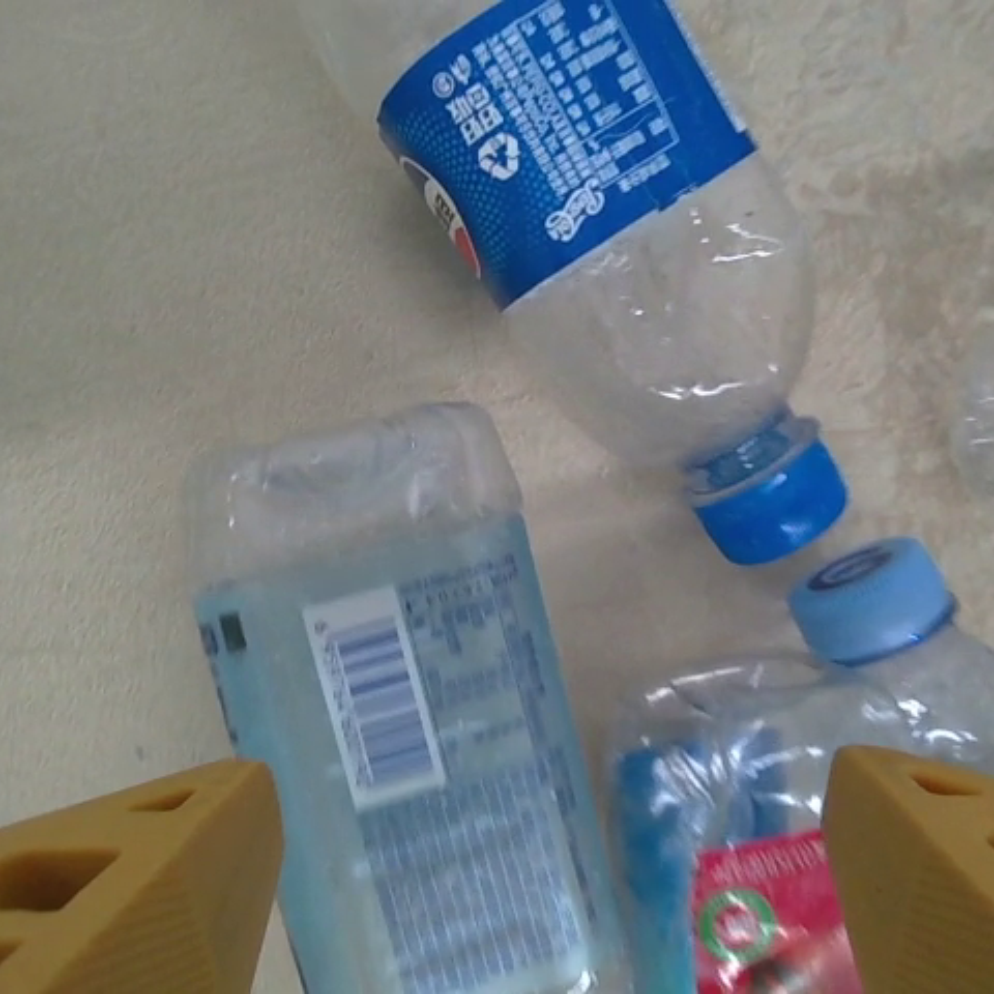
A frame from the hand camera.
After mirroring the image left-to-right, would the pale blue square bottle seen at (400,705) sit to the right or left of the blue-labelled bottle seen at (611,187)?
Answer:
right
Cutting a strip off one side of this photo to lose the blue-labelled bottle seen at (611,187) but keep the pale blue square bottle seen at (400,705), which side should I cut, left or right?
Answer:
right
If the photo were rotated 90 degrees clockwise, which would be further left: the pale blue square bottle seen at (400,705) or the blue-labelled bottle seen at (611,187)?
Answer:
the pale blue square bottle
